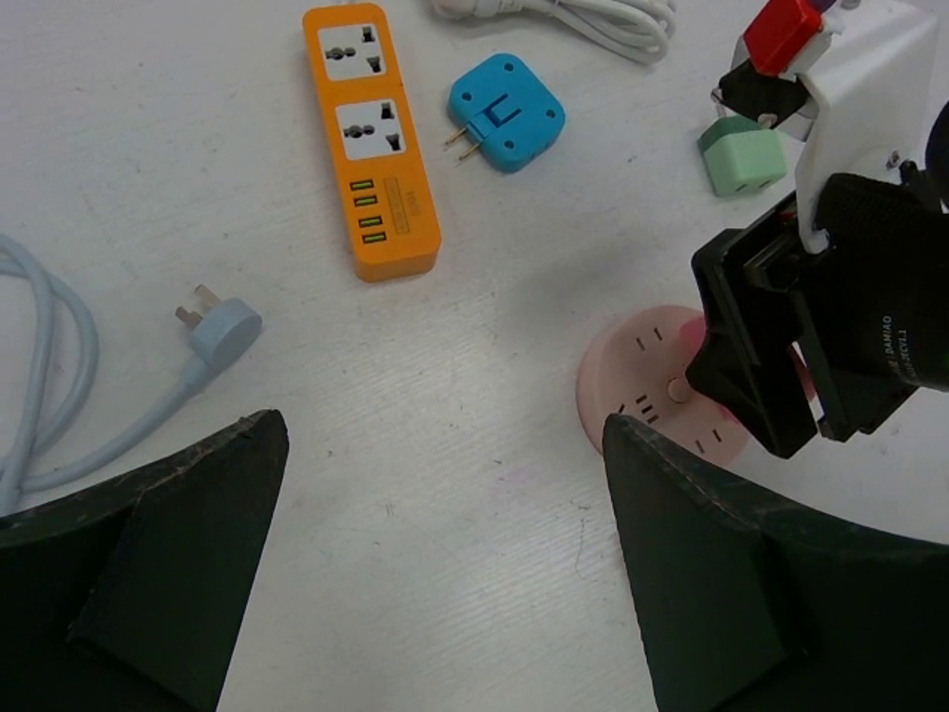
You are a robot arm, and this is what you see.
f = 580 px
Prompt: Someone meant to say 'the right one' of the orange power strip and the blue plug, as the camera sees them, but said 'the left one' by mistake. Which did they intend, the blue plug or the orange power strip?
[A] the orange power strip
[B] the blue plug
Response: B

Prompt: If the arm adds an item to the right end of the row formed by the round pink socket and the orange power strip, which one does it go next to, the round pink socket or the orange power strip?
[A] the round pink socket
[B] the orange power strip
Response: A

